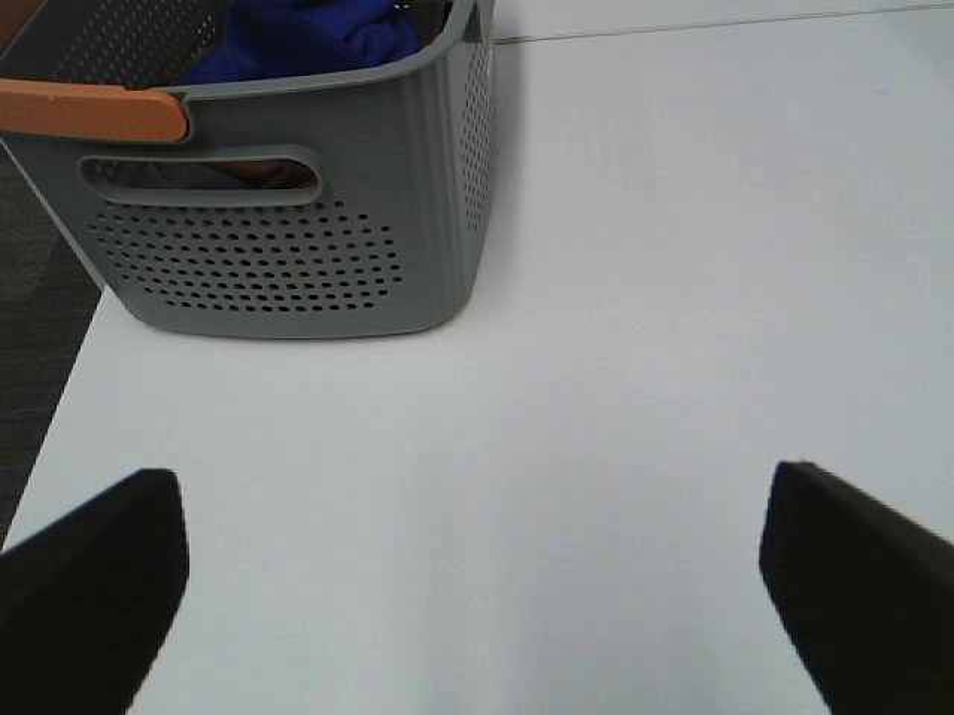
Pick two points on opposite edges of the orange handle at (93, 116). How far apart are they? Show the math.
Real size: about 2.5 cm
Edges: (92, 139), (95, 85)
Size in pixels = sqrt((95 - 92)^2 + (139 - 85)^2) = 54 px
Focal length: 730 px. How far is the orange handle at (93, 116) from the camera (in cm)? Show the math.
Depth = focal length * real size / size in pixels = 730 * 2.5 / 54 = 33.8 cm
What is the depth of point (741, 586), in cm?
35.9
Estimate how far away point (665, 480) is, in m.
0.40
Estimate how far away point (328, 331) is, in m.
0.47
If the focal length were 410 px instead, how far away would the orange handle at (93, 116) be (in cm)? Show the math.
Depth = focal length * real size / size in pixels = 410 * 2.5 / 54 = 19.0 cm
